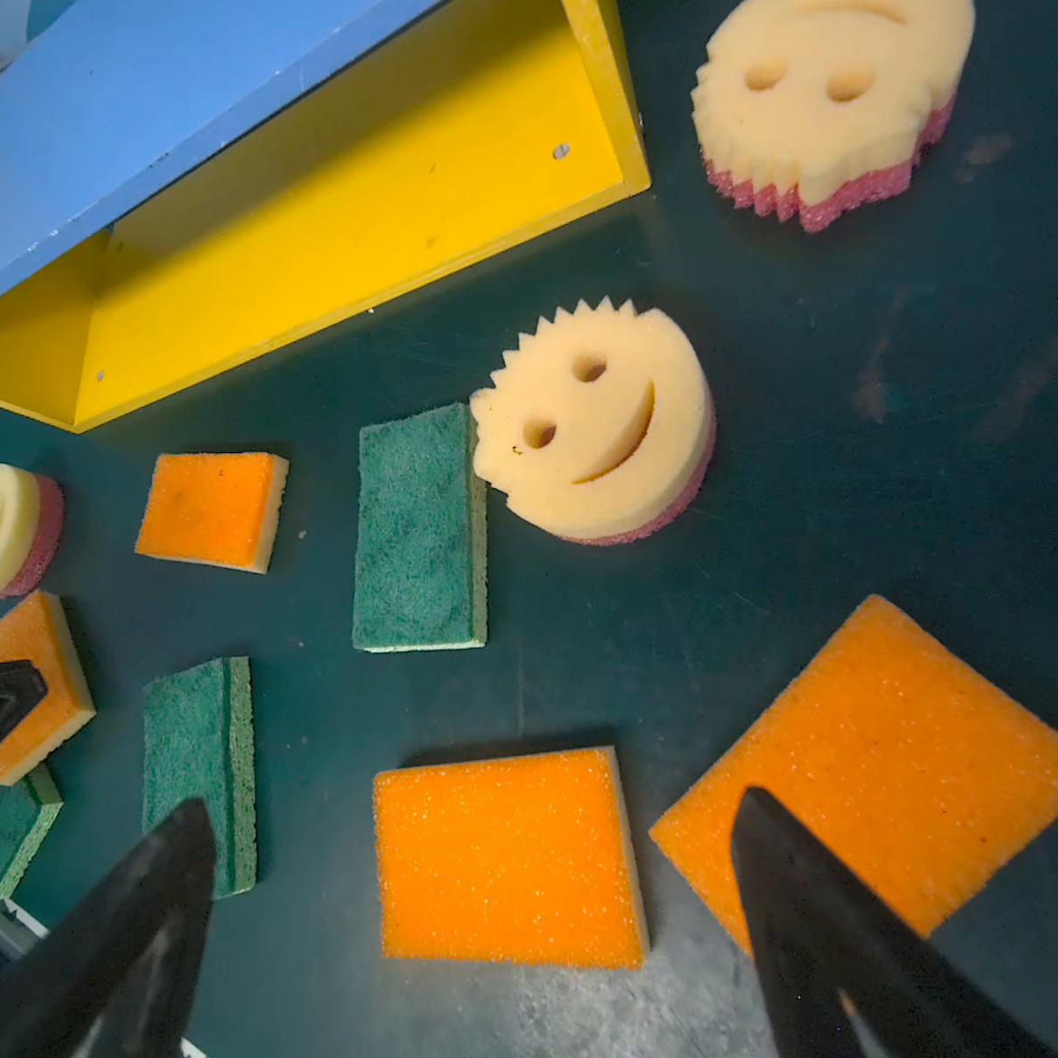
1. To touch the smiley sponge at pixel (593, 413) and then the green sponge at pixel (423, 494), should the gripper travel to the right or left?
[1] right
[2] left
[2]
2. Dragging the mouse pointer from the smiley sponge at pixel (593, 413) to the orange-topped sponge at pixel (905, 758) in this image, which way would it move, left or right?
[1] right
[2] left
[1]
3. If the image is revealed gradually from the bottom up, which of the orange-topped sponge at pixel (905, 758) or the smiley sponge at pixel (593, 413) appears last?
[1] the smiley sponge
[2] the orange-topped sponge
[1]
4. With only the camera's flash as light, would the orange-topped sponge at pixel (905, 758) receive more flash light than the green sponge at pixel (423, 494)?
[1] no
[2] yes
[2]
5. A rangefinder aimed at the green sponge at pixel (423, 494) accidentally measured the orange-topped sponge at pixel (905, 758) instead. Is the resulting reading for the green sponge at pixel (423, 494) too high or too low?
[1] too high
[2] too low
[2]
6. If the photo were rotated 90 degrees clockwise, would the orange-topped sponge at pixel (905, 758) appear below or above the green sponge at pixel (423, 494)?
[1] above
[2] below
[2]
